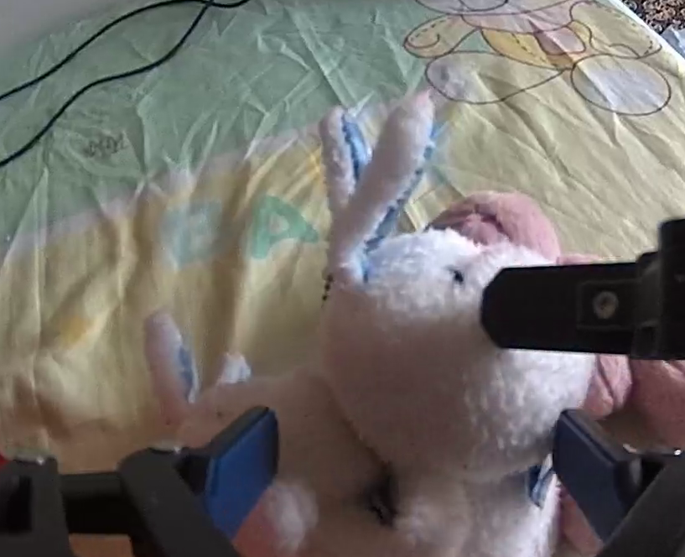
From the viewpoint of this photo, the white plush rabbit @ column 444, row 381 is 139mm away.
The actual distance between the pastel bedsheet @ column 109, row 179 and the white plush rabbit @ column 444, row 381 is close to 292mm.
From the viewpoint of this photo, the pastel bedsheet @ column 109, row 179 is 363mm away.
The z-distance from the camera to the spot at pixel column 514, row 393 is 137mm.
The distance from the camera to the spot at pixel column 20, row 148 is 400mm.
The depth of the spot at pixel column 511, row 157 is 328mm.
